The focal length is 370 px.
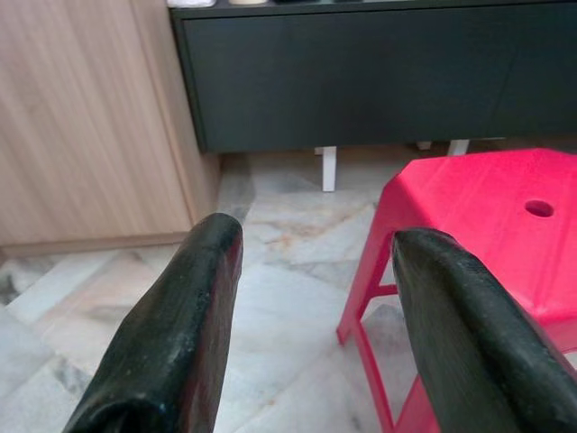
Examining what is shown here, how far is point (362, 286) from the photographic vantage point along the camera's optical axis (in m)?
0.632

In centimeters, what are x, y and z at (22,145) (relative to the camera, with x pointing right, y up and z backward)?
(-56.5, 14.3, -75.7)

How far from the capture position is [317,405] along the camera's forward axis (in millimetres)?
679

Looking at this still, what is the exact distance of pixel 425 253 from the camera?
0.083 m

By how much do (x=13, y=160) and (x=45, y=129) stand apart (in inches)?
4.62

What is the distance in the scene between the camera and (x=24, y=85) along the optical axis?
2.234ft

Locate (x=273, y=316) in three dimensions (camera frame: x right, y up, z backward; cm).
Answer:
(-4.5, -23.1, -83.3)

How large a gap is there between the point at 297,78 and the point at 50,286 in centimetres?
80.4

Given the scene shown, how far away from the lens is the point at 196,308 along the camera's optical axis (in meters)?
0.061

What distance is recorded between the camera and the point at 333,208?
1.130 meters

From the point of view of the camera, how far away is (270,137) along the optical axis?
96.3 cm

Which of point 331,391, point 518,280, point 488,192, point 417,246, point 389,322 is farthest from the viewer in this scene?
point 389,322

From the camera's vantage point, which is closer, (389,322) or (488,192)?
(488,192)

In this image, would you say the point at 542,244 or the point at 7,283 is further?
the point at 7,283

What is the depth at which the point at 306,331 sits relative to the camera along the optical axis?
799 millimetres

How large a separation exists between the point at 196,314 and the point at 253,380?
2.401 ft

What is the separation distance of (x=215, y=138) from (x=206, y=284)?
36.69 inches

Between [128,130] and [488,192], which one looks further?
[128,130]

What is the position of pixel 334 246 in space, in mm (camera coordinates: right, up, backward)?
(110, -88, -1002)

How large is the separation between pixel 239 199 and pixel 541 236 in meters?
0.922

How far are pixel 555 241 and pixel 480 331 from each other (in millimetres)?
383

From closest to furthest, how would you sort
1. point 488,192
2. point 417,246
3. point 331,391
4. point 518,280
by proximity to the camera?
point 417,246, point 518,280, point 488,192, point 331,391

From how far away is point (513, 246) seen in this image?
0.360 metres
